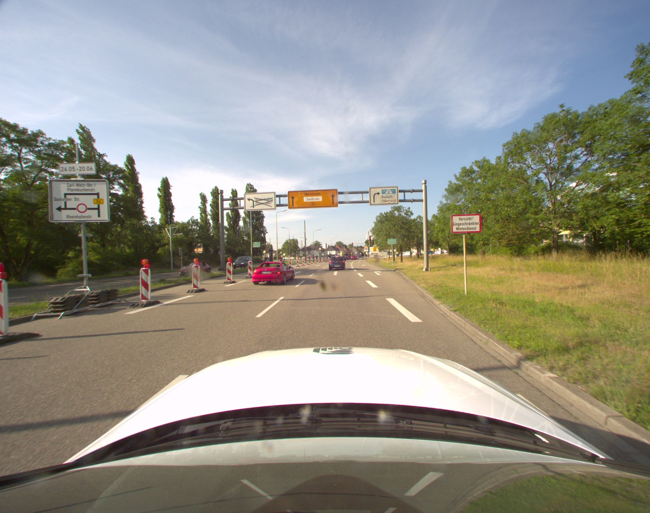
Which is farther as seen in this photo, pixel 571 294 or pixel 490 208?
pixel 490 208

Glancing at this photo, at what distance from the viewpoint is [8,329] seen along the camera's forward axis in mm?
5486

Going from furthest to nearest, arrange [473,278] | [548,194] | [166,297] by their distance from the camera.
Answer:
[548,194] > [473,278] > [166,297]

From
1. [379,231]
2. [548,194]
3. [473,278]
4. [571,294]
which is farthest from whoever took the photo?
[379,231]

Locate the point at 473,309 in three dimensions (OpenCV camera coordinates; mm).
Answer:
(3533, 1328, 5966)

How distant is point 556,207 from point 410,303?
17.6 m

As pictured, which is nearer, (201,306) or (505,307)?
(505,307)

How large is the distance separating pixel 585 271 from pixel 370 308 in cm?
1032

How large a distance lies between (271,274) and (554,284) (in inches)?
468

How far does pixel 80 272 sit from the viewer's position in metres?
24.4

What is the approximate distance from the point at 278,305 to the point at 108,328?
392 centimetres

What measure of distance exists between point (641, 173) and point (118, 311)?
18.7 m

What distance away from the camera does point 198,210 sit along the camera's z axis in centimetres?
7847

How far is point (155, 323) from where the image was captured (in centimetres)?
572

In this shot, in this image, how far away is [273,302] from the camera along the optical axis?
7.98 metres

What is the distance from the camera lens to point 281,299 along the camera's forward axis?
840 cm

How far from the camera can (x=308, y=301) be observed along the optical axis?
26.5ft

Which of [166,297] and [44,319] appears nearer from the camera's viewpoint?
[44,319]

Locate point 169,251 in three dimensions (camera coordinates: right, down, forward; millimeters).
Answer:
(-31641, -603, 48137)

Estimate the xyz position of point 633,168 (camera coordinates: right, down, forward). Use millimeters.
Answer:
(11594, -3269, 9278)

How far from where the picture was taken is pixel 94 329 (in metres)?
5.28

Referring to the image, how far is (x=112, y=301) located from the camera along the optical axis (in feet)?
25.9

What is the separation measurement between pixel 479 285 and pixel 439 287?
5.93ft
